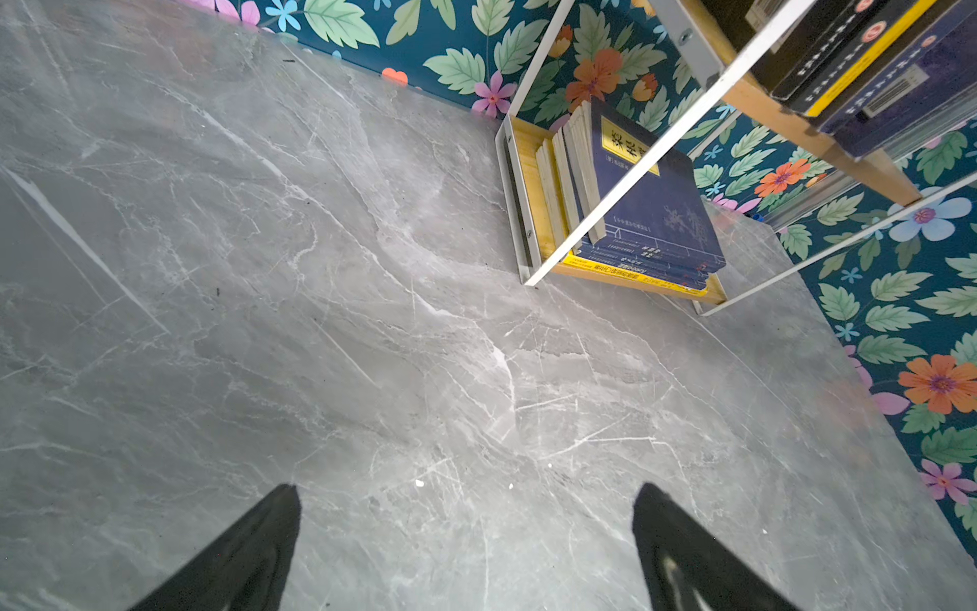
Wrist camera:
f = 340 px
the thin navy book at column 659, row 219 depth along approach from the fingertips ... 0.273 m
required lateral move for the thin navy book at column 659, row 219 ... right
